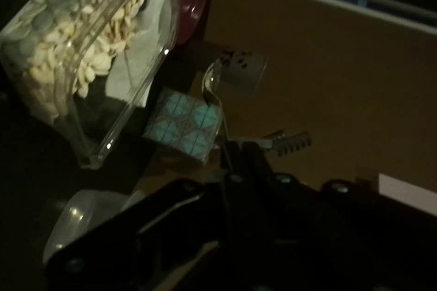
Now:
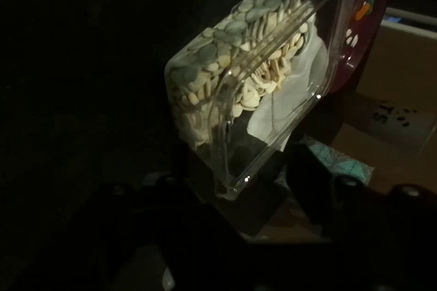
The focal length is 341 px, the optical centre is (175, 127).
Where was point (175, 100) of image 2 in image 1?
[16, 76]
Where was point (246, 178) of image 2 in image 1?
[108, 144]
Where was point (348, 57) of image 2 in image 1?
[192, 8]
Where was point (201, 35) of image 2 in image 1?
[32, 1]
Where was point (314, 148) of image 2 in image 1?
[173, 98]
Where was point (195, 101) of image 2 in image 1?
[38, 76]
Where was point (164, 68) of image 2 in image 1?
out of view
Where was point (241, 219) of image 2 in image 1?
[117, 177]
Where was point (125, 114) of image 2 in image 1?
out of view
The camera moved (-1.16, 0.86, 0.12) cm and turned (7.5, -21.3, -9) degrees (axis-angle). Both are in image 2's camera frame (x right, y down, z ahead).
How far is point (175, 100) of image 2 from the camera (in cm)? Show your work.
Match in image 1: (16, 76)
Lens distortion: small
Corrected for the turn = (16, 76) rotated by (-7.5, 21.3, 9) degrees = (159, 111)
Parallax in x = 159 - 175 = -16 px
Pixels from centre = 159 - 175 = -16 px
Depth = (focal length · move right - pixels from centre · move ahead) / parallax = (341 · (-1.16) - (-16) · 0.12) / (-16) = (-395.56 - (-1.92)) / (-16) = -393.64 / (-16) = 24.6 cm
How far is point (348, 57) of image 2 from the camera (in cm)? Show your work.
Match in image 1: (192, 8)
Lens distortion: small
Corrected for the turn = (192, 8) rotated by (-7.5, 21.3, 9) degrees = (341, 62)
Parallax in x = 341 - 348 = -7 px, too small to triangulate
Depth ≈ 57.4 cm
